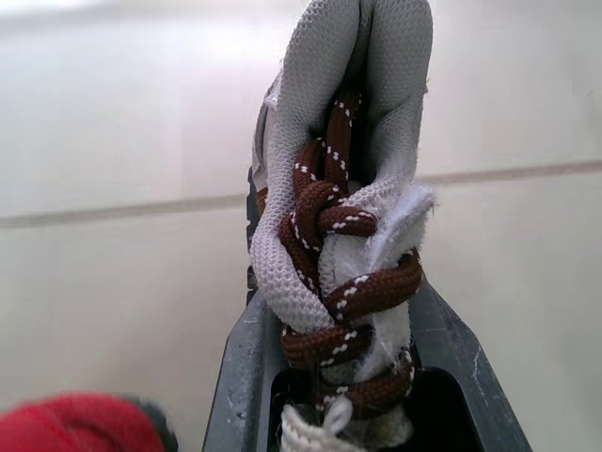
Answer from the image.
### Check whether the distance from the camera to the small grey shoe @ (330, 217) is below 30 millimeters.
nope

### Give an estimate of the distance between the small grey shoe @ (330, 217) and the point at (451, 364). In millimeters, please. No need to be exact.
32 millimeters

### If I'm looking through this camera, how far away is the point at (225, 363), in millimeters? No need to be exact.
65 millimeters

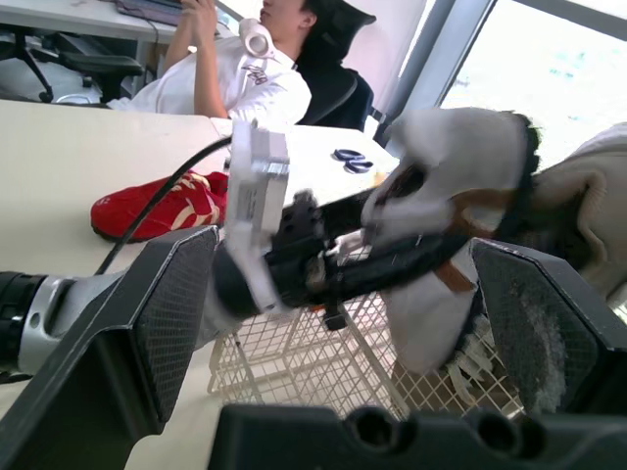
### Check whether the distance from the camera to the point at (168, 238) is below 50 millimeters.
nope

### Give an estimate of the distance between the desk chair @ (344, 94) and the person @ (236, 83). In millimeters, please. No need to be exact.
262 millimeters

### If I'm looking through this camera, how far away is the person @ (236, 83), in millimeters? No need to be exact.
920 millimeters

